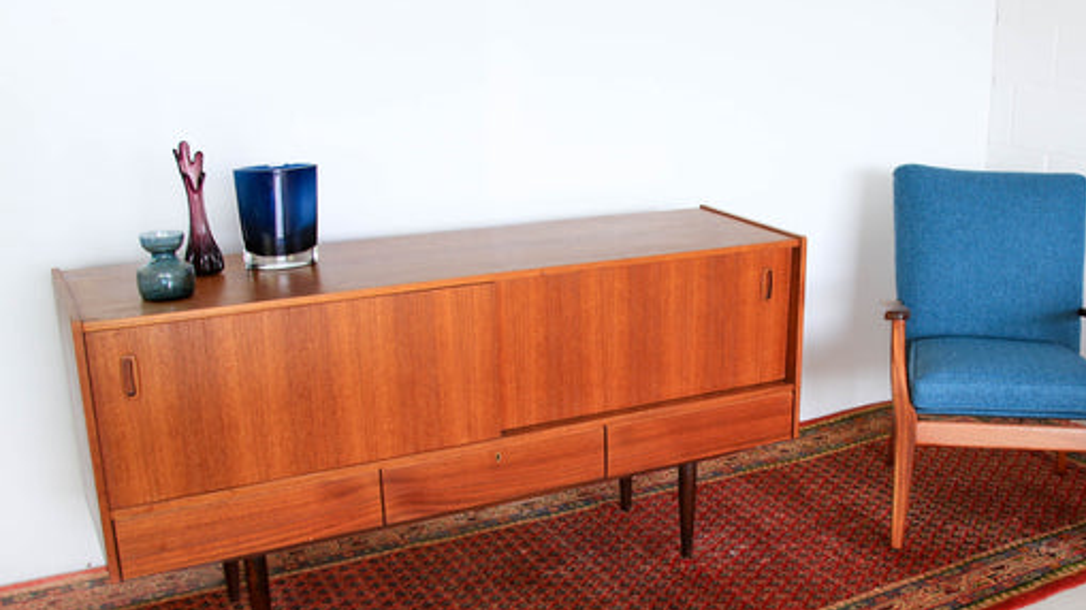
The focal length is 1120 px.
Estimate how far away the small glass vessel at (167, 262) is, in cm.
209.4
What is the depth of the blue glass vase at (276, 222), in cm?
230.5
